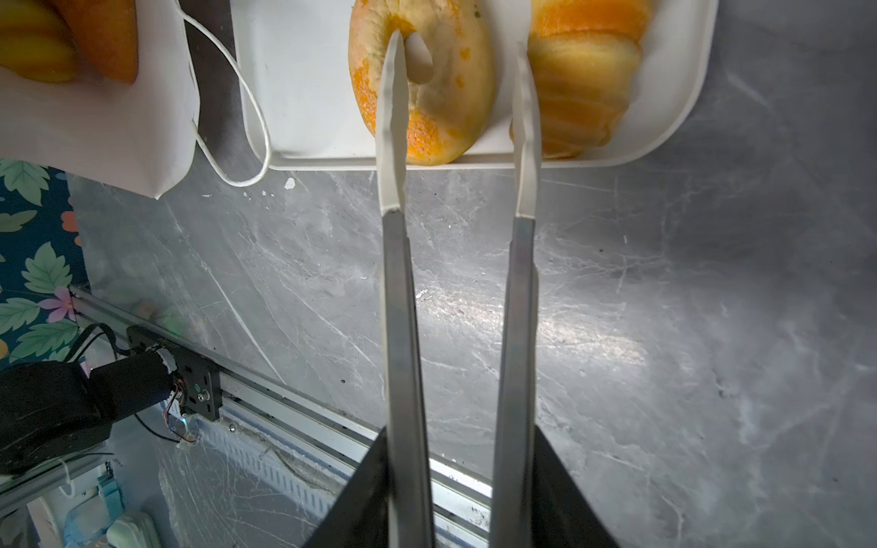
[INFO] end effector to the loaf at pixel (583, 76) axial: 87 millimeters
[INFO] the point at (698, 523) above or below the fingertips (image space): below
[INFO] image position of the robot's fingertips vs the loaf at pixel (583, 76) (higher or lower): lower
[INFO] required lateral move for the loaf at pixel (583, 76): right
